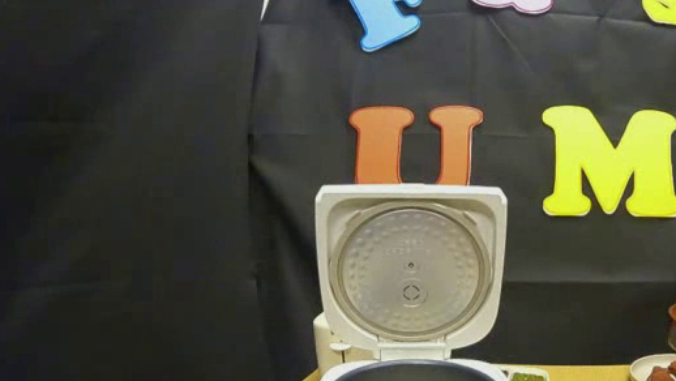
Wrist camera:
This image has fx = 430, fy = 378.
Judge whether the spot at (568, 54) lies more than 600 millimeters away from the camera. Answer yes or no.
Yes

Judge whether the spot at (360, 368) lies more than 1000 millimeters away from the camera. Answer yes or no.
No

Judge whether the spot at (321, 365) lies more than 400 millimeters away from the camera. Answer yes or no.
Yes

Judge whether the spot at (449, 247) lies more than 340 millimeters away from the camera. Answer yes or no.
Yes

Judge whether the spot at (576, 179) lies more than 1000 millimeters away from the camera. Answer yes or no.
No

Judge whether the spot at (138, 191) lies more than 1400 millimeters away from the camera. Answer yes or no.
No

